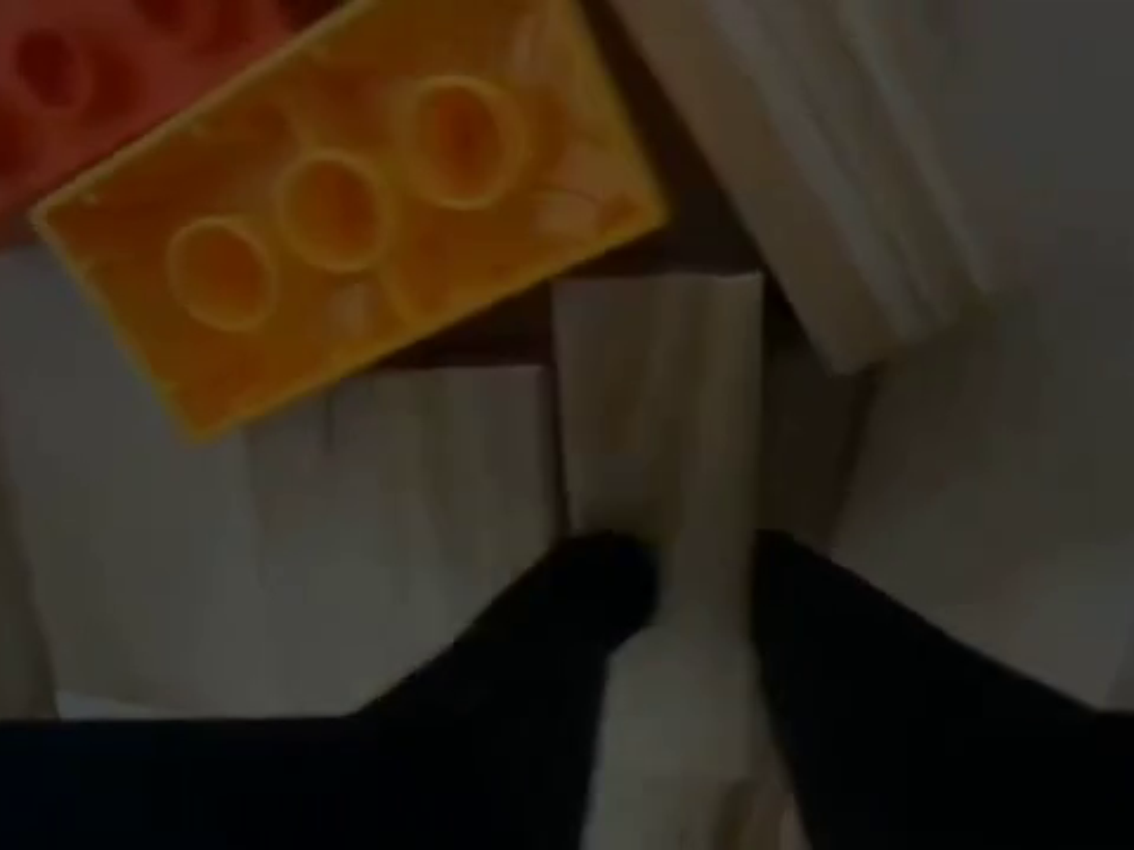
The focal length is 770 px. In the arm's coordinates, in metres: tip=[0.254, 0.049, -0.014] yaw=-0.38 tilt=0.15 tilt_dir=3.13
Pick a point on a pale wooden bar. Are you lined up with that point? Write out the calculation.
Pale wooden bar: at (662, 449)
Spot straight below the gripper: (682, 559)
Gap right in the image ≈ -0.003 m
Gap up in the image ≈ 0.018 m
Image right, in the arm's axes = (cos(yaw), sin(yaw)) = (cos(-0.38), sin(-0.38)) = (0.929, -0.371)
Image up, in the arm's axes = (-sin(yaw), cos(yaw)) = (0.371, 0.929)
Move = gap right × image right + gap up × image up = -0.003 × (0.929, -0.371) + 0.018 × (0.371, 0.929) = (0.004, 0.018) m
New position = tip + move = (0.254, 0.049) + (0.004, 0.018) = (0.258, 0.067) m
Length of the move = √(0.004² + 0.018²) = 0.018 m
Lined up (within 0.02 m)? 0.018 < 0.02, so yes
